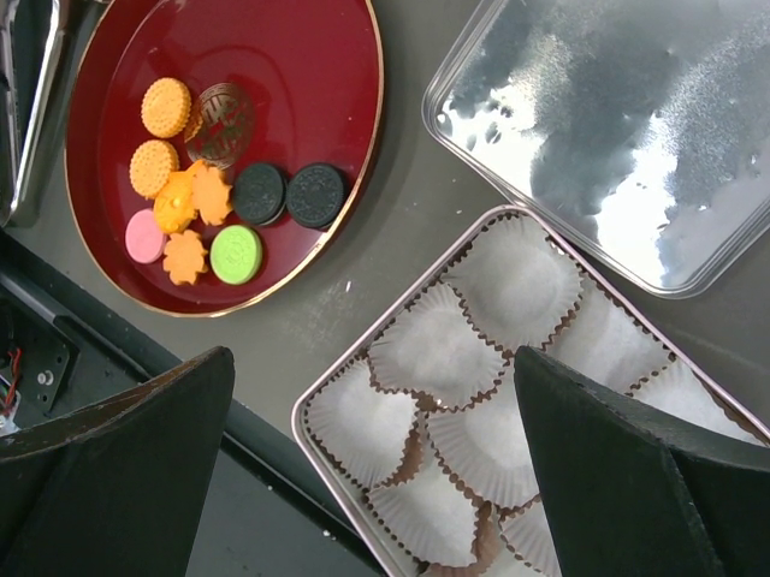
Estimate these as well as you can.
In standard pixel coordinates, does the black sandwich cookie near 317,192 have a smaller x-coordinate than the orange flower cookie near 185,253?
No
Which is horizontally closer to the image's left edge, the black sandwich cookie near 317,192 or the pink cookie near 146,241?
The pink cookie
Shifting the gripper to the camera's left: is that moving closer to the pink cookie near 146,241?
Yes
